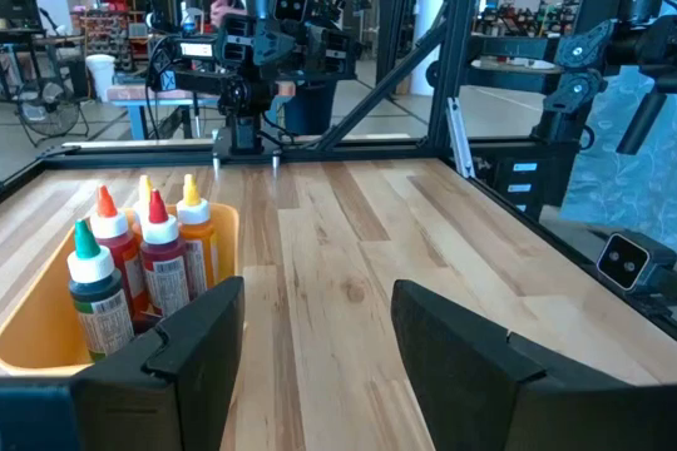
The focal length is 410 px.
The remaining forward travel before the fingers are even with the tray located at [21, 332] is 11.7 cm.
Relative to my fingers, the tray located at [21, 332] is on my left.
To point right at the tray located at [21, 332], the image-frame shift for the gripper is down.
